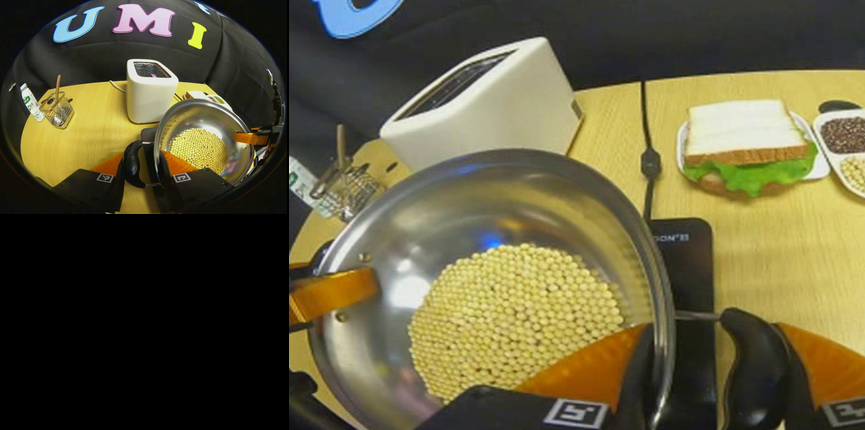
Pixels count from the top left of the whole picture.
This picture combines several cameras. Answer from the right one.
> How far is the surface at (687, 63) from the surface at (752, 412), in centimetres? Format: JSON
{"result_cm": 58.5}
> How far are the surface at (706, 159) and the surface at (601, 58) from each other, in centimetres? Format: JSON
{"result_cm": 40.7}
> Work out how far the surface at (503, 295) is from the surface at (629, 59). (in centimetres) Format: JSON
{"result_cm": 50.7}
> How far is the surface at (629, 59) from where the picture was taken, in centimetres? Format: JSON
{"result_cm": 53.6}
> What's the z-distance of the surface at (752, 412) from the camera, in centimetres? Format: JSON
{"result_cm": 7.7}
